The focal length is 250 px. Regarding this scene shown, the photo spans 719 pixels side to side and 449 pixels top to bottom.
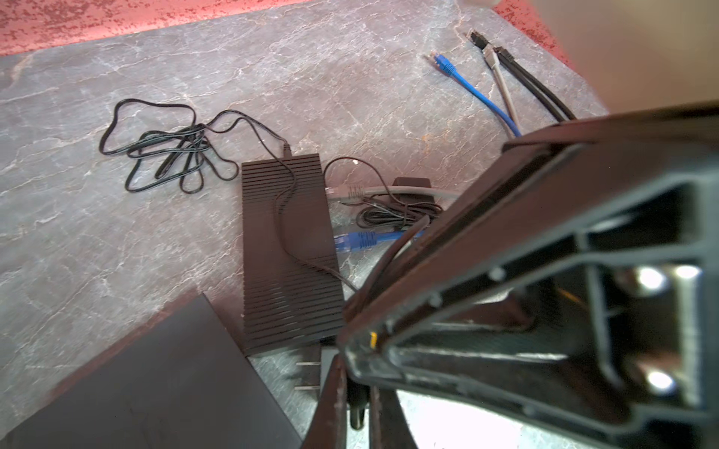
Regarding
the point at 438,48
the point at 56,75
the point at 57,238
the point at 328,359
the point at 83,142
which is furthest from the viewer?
the point at 438,48

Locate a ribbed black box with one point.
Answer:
[296,311]

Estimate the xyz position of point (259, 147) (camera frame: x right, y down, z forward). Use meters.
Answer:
(-0.099, -0.071, 0.258)

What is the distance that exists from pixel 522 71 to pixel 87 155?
55.5 centimetres

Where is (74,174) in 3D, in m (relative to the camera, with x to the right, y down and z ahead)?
(-0.240, -0.038, 0.215)

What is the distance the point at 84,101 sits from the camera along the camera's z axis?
24.9 cm

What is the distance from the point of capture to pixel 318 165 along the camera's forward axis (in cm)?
22.2

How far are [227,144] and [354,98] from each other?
15.7 centimetres

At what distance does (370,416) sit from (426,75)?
39.4cm

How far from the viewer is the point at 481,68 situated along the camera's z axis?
15.61 inches

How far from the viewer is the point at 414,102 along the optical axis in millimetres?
332

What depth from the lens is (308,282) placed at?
6.96 inches

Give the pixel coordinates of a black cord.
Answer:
(182,146)

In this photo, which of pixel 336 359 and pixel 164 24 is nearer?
pixel 336 359

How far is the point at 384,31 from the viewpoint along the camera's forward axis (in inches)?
15.61

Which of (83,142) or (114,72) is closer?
(83,142)

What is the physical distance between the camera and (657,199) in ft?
0.14

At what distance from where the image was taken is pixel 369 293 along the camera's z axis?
8.1 cm

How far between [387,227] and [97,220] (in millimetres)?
235
